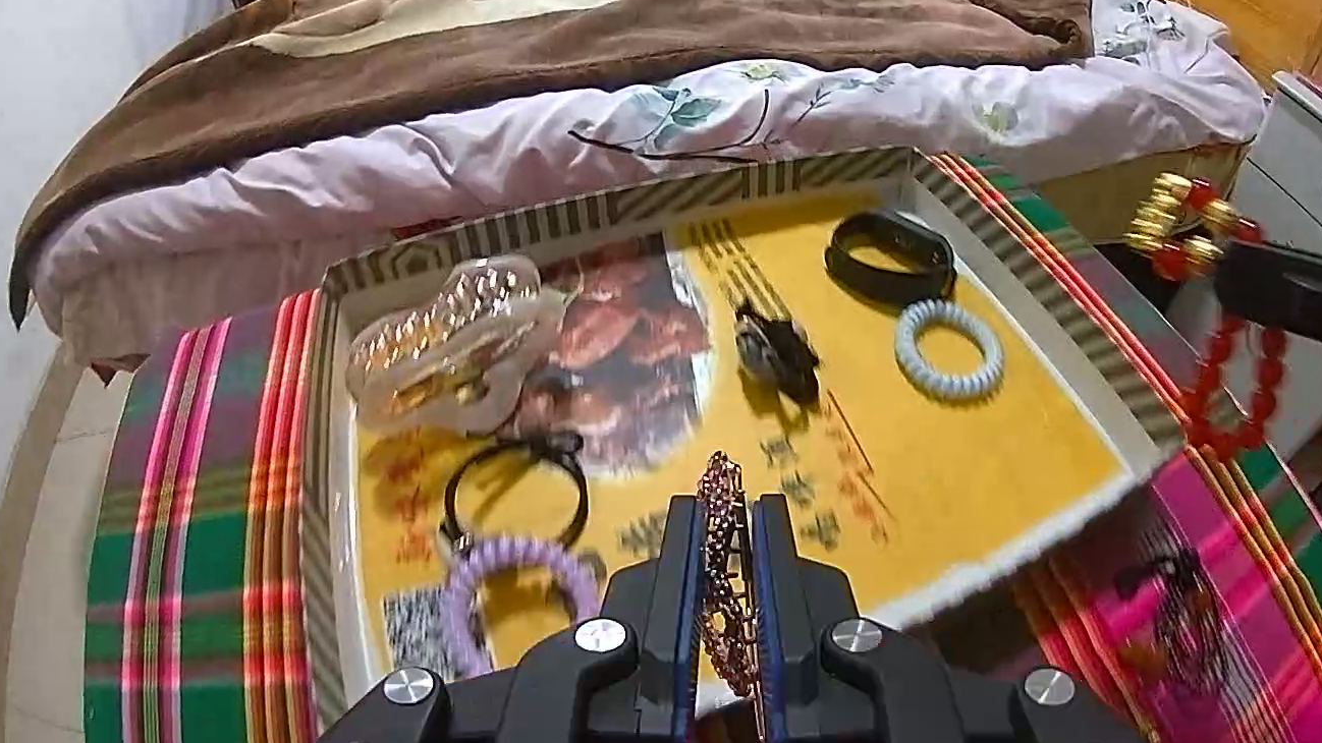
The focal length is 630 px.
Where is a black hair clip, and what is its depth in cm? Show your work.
Position in the image: (776, 351)
Endpoints: (736, 330), (815, 372)
Apparent size = √((815 - 736)² + (372 - 330)²) = 89 px
Actual size ≈ 3.6 cm
Depth = focal length · actual size / apparent size = 630 · 3.6 / 89 = 25.5 cm
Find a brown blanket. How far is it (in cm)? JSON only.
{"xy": [396, 20], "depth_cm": 68.1}
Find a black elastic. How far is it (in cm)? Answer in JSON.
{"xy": [894, 287], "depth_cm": 28.9}
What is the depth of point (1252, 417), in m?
0.126
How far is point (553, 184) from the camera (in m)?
0.528
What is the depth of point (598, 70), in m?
0.583
